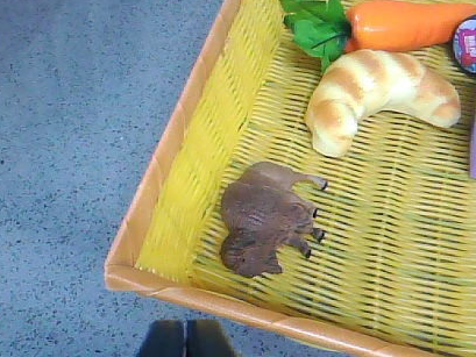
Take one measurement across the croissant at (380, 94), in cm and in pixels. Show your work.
True size: about 10.3 cm
Endpoints: (305, 115), (443, 78)
Apparent size = sqrt((443 - 305)^2 + (115 - 78)^2) = 143 px
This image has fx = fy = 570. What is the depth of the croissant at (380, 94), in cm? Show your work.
Distance from the camera = focal length * true size / apparent size = 570 * 10.3 / 143 = 41.1 cm
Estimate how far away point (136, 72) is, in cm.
45.1
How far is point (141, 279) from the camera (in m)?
0.259
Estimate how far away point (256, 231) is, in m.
0.324
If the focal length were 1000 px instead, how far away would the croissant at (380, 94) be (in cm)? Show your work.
Distance from the camera = focal length * true size / apparent size = 1000 * 10.3 / 143 = 72.0 cm
